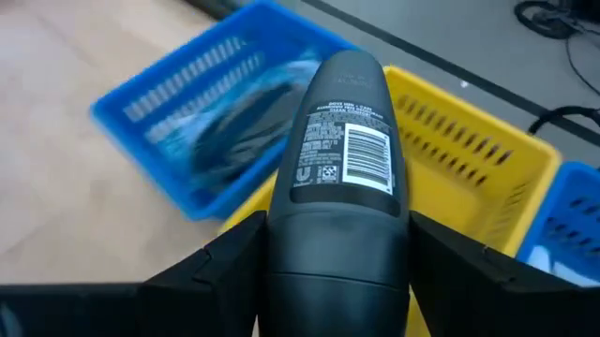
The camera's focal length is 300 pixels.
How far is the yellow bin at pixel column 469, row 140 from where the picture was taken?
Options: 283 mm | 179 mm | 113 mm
179 mm
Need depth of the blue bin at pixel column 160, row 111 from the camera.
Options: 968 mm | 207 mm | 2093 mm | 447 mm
207 mm
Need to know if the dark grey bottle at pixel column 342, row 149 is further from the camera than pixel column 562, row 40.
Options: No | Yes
No
